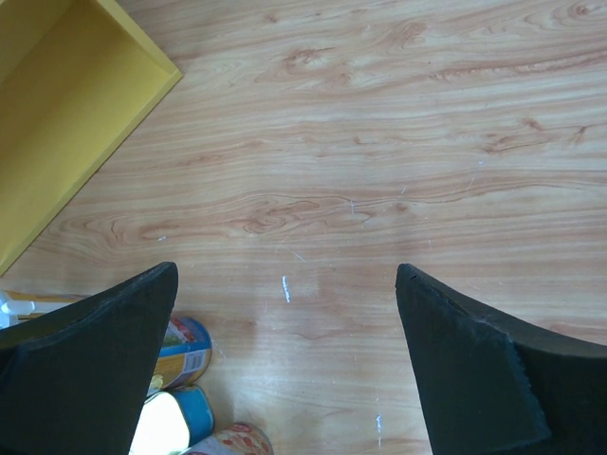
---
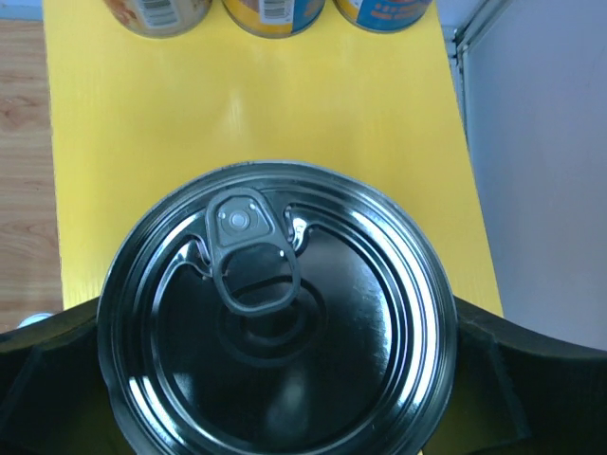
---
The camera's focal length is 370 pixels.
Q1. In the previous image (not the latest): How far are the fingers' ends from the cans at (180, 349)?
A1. 20.9 centimeters from the fingertips.

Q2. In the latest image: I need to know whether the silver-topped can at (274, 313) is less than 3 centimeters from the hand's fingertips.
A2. no

